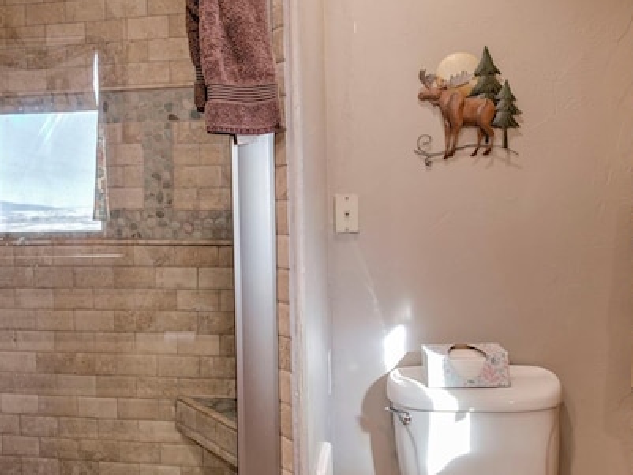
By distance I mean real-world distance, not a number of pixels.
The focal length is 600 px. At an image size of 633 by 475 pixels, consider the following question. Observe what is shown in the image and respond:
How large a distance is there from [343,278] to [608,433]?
3.11 ft

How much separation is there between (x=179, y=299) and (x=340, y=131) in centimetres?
76

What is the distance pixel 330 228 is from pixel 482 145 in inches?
21.2

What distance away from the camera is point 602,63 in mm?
1916

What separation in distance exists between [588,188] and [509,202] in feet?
0.78

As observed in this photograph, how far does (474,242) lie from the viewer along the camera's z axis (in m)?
1.97

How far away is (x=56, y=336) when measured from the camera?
1690mm

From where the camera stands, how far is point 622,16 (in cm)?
190

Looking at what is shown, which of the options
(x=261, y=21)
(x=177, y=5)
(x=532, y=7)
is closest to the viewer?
(x=261, y=21)

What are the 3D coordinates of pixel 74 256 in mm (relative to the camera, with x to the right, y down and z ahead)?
(-691, 54, 1674)

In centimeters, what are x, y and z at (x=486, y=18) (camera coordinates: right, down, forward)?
(53, -69, 192)

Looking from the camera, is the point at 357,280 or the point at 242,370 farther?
the point at 357,280

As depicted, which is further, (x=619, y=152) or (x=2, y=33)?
(x=619, y=152)

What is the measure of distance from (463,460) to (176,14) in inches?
58.6

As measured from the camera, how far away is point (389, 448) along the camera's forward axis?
6.63ft

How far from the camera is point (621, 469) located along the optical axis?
1.98 meters

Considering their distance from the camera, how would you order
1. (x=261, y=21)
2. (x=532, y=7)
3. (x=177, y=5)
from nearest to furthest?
(x=261, y=21) → (x=177, y=5) → (x=532, y=7)

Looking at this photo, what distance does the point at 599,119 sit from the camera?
1926 mm

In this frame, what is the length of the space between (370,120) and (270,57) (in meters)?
0.76

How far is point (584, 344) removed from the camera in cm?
197

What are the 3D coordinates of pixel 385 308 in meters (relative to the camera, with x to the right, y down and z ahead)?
(0.22, 0.23, 1.99)

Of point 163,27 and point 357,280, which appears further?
point 357,280

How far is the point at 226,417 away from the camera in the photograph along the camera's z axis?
1469mm
